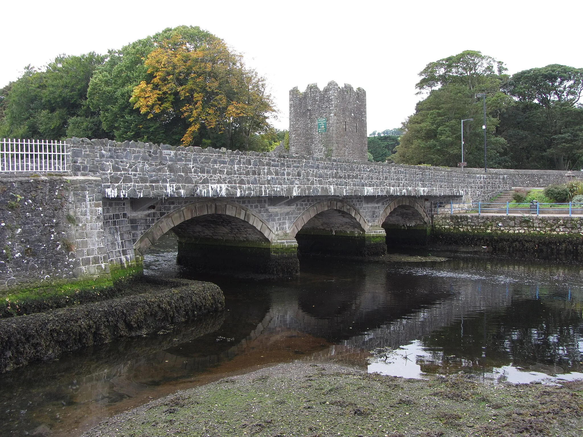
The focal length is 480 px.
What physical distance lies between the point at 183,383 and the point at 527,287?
10878 millimetres

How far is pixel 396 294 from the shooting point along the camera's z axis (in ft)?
43.6

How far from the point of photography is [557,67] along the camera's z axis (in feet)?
125

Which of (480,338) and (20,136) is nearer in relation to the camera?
(480,338)

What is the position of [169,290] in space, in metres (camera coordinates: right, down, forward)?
(-2.49, 1.48, 9.77)

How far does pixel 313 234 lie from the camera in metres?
20.6

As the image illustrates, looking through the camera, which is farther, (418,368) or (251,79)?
(251,79)

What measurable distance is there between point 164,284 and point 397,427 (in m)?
6.45

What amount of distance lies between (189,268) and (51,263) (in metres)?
8.34

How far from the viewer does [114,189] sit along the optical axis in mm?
9344

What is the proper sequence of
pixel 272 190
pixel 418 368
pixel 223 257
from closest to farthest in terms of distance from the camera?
pixel 418 368 < pixel 272 190 < pixel 223 257

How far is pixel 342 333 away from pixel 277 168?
208 inches

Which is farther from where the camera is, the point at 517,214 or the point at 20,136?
the point at 20,136

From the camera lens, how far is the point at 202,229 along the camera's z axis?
15.8 m

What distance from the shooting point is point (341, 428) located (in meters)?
5.07

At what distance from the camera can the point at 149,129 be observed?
22672 mm

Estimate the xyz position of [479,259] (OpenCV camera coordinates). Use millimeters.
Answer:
(7684, 1655, 19547)

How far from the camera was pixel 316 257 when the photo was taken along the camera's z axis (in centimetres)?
1998

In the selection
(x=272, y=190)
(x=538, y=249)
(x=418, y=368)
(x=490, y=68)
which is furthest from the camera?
(x=490, y=68)

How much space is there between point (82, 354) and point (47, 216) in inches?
96.5

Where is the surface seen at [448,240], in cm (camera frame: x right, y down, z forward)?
(737, 104, 2253)

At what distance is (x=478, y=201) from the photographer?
24.9 m

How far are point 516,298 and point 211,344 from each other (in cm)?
825
